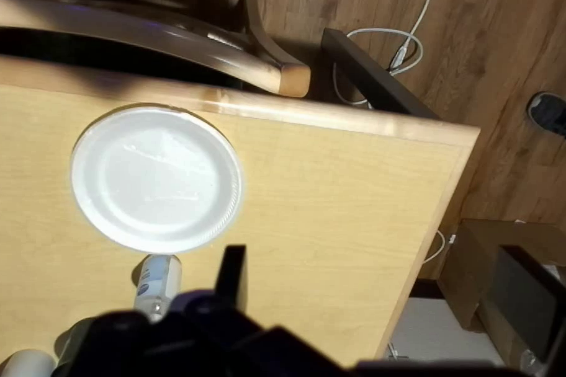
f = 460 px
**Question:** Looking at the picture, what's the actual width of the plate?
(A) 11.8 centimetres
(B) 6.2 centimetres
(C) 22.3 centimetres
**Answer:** (C)

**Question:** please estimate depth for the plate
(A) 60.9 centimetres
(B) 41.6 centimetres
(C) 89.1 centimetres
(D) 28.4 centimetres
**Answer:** (A)

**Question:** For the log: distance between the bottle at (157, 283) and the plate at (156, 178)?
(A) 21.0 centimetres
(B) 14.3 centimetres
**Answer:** (B)

